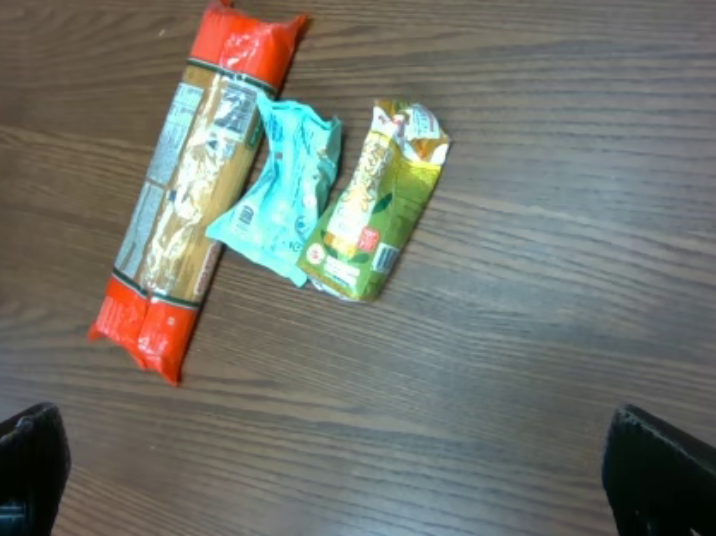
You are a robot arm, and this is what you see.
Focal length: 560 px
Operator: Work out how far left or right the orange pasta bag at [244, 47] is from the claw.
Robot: Looks like 71 millimeters to the left.
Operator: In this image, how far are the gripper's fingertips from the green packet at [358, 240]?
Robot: The gap is 275 millimeters.
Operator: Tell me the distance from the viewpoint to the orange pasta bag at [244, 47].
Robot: That's 428 millimeters.
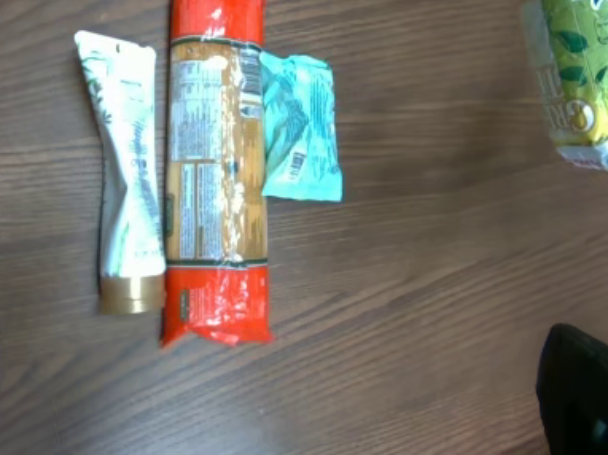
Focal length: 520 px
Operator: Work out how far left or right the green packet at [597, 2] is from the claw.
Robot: Looks like 164 millimeters to the right.
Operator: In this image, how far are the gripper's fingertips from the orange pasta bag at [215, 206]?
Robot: The gap is 312 millimeters.
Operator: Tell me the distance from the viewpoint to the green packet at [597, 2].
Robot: That's 246 millimeters.
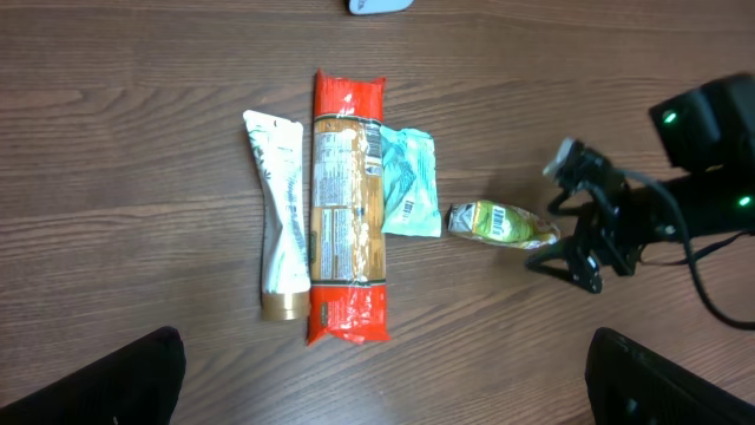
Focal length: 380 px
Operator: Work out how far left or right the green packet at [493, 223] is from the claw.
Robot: Looks like 133 millimeters to the right.
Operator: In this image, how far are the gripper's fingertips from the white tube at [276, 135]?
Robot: The gap is 342 millimeters.
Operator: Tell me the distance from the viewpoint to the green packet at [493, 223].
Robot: That's 444 millimeters.
